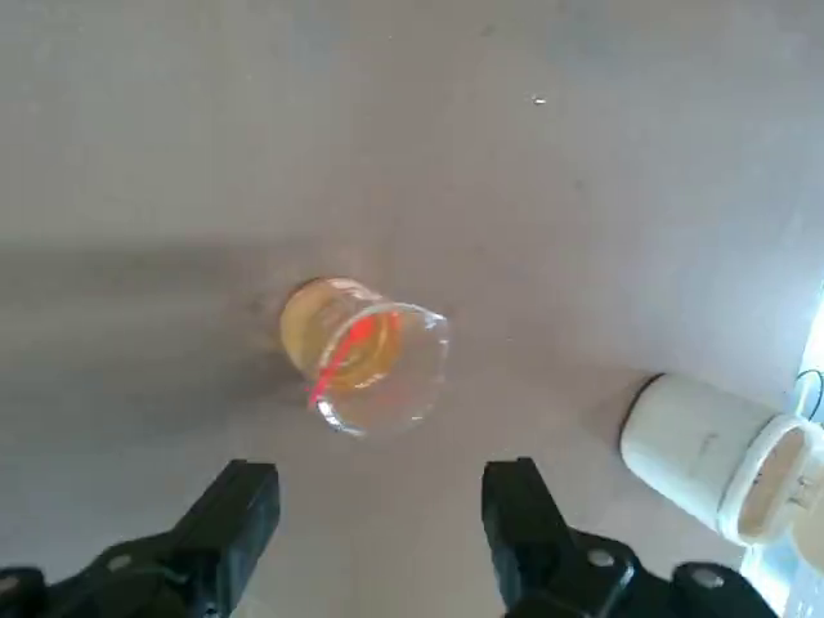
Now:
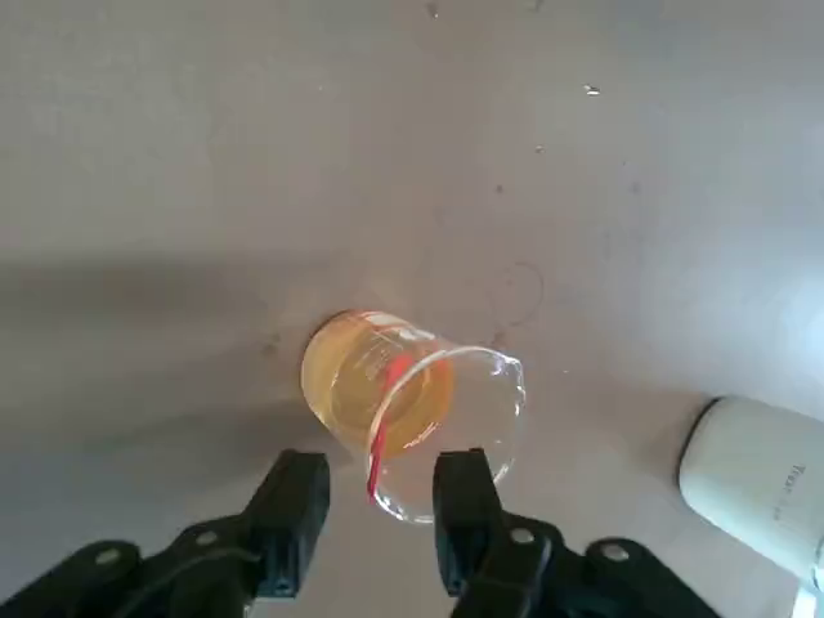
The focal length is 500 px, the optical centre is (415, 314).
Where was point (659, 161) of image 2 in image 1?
[602, 162]
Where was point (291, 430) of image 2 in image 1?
[271, 374]
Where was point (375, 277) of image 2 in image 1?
[343, 252]
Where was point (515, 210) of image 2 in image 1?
[467, 201]
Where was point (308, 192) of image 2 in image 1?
[288, 181]
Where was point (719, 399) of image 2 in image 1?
[659, 375]
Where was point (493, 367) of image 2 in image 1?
[425, 322]
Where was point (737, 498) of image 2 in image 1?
[664, 461]
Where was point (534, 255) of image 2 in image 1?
[484, 240]
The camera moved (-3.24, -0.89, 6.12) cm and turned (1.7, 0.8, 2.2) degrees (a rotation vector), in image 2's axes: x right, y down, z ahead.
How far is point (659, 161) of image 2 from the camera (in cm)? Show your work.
In image 1: (602, 162)
Lens distortion: small
Without the rotation = (602, 162) rotated by (-1.7, -0.8, -2.2) degrees = (587, 172)
Disparity in x = 587 − 659 = -72 px
Pixels from centre = 587 − 415 = 172 px
Depth = (focal length × move right − pixels from centre × move ahead) / disparity = (500 × (-3.24) − 172 × 6.12) / (-72) = (-1620 − 1052.64) / (-72) = -2672.64 / (-72) = 37.1 cm
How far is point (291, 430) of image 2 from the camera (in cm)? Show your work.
In image 1: (271, 374)
Lens distortion: small
Without the rotation = (271, 374) rotated by (-1.7, -0.8, -2.2) degrees = (266, 395)
Disparity in y = 395 − 430 = -35 px
Pixels from centre = 395 − 314 = 81 px
Depth = (focal length × move down − pixels from centre × move ahead) / disparity = (500 × (-0.89) − 81 × 6.12) / (-35) = (-445 − 495.72) / (-35) = -940.72 / (-35) = 26.9 cm
